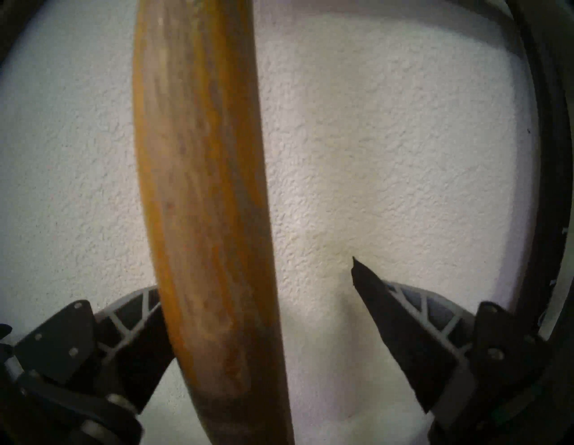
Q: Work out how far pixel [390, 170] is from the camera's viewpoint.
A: About 12 centimetres
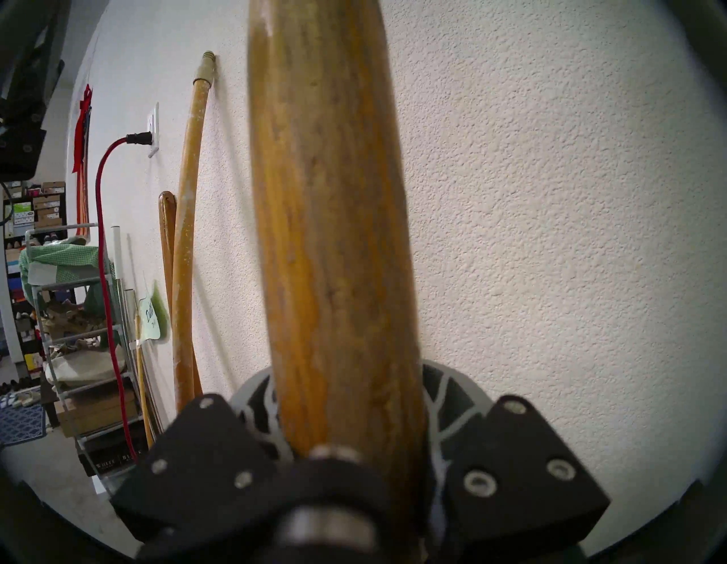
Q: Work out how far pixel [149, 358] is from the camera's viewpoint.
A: About 78 centimetres
